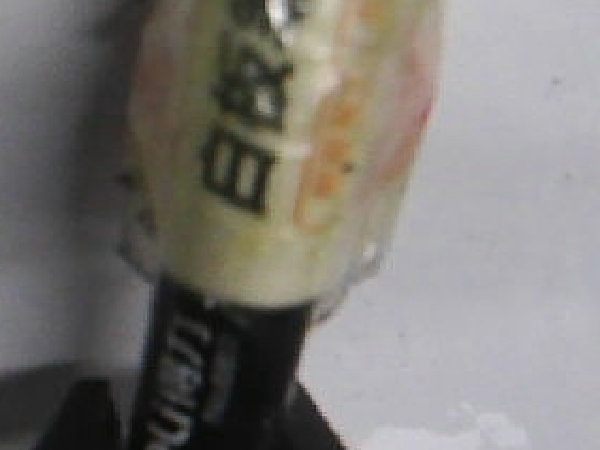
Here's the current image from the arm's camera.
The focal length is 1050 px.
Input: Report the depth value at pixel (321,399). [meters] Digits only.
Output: 0.142
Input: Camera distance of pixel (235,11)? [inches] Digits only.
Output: 3.0
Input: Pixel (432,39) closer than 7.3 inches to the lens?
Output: Yes
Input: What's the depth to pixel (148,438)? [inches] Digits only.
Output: 3.7
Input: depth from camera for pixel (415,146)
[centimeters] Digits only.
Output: 10.7
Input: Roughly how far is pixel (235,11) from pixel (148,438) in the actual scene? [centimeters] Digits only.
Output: 4.0
